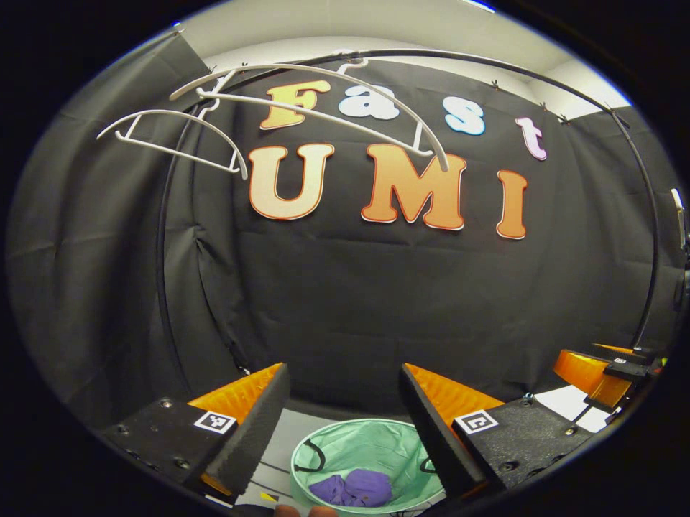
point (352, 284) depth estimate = 760 mm
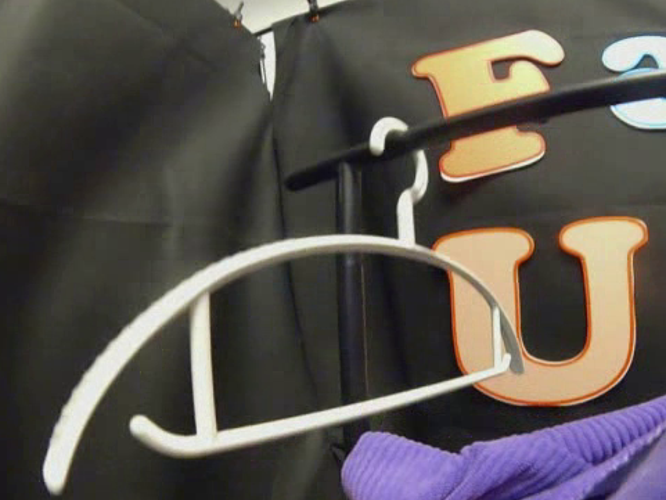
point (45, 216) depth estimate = 377 mm
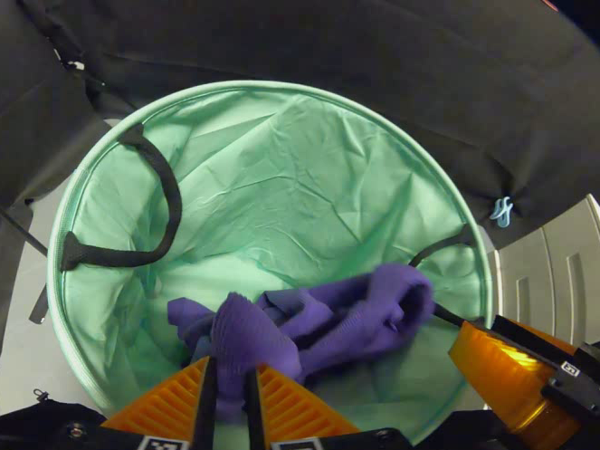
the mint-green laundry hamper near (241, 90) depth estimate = 243 mm
